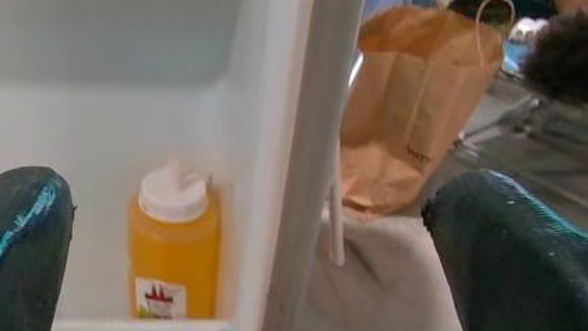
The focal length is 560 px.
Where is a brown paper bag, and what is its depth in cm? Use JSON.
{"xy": [422, 113], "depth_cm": 95.4}
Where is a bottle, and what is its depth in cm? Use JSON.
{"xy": [173, 267], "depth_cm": 33.3}
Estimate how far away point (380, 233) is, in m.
0.988
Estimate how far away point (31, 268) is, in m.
0.079
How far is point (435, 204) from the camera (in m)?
0.103
